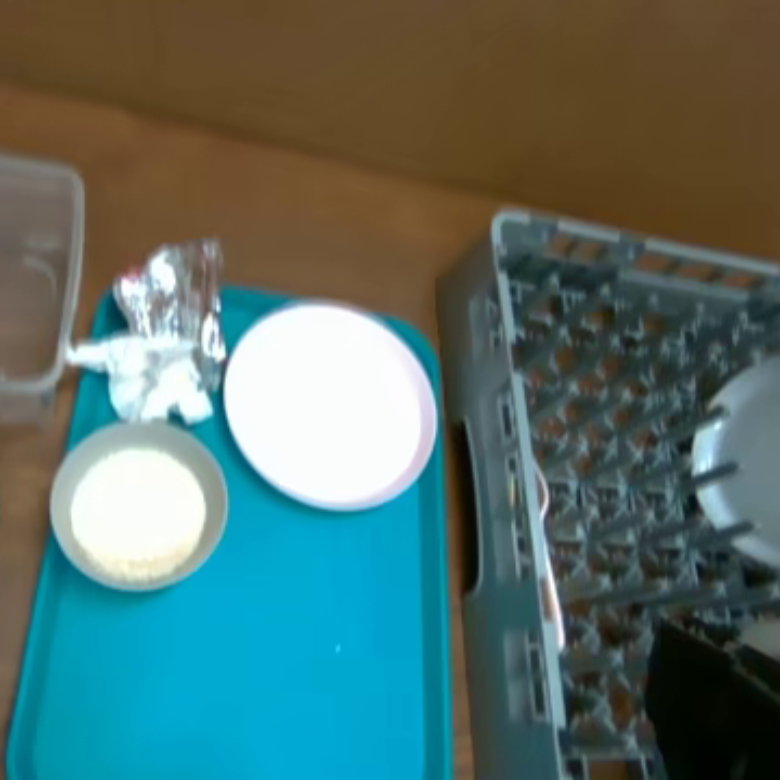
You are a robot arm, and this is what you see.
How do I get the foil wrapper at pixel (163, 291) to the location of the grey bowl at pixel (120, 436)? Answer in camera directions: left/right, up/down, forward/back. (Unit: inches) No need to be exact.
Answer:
left by 1, down by 4, back by 2
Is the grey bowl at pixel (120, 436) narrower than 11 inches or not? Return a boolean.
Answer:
true
